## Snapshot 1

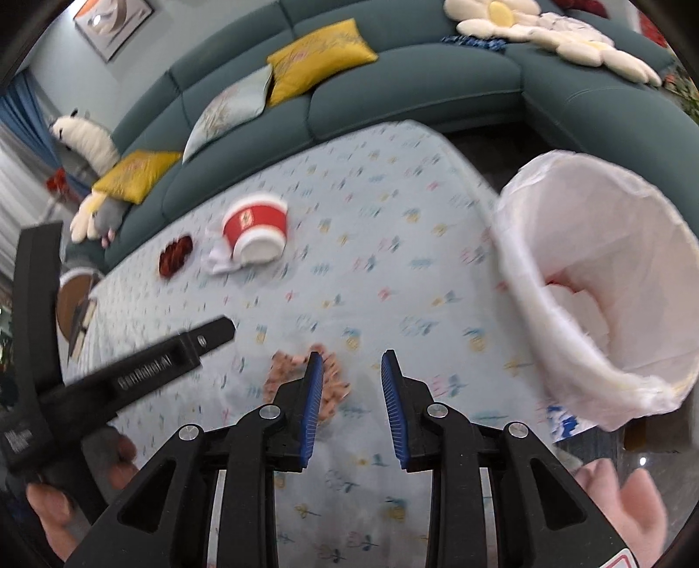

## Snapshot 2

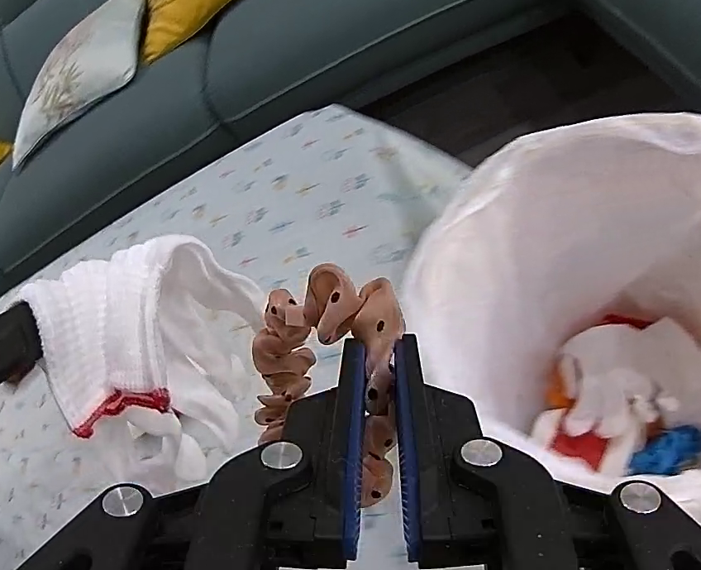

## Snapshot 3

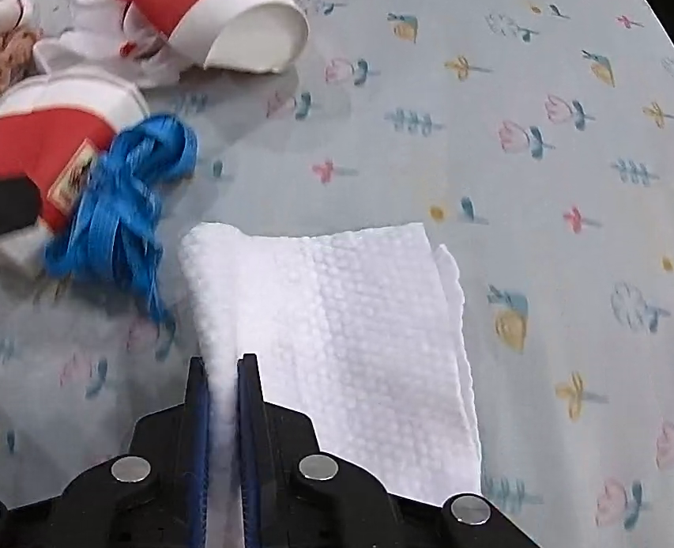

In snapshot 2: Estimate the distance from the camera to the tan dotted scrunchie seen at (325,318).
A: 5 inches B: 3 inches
A
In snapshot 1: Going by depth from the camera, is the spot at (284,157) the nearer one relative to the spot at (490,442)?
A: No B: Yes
A
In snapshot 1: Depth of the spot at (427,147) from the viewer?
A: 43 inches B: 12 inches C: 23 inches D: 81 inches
B
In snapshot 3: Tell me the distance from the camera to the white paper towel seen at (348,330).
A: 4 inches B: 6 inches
B
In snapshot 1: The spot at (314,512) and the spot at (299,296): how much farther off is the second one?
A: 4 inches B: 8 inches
A
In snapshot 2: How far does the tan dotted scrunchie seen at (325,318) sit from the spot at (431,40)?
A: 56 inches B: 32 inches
B
